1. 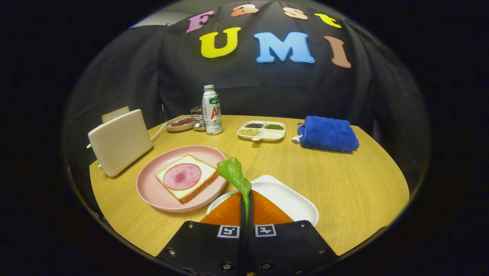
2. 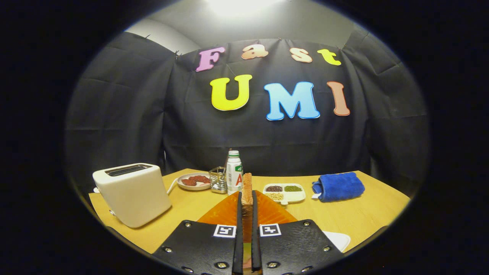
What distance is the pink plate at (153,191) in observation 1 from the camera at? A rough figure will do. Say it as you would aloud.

One hundred seventy-four millimetres.

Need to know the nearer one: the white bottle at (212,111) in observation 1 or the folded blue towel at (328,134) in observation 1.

The folded blue towel.

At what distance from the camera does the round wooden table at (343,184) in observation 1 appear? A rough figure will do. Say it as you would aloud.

Two hundred twelve millimetres.

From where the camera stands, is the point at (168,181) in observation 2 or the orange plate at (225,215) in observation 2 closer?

The orange plate at (225,215) in observation 2.

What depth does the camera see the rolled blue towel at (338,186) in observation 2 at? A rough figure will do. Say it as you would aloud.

Three hundred thirty millimetres.

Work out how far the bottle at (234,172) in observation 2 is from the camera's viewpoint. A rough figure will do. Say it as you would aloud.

Four hundred fourteen millimetres.

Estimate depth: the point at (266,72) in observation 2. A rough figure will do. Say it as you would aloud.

Seven hundred seventy-nine millimetres.

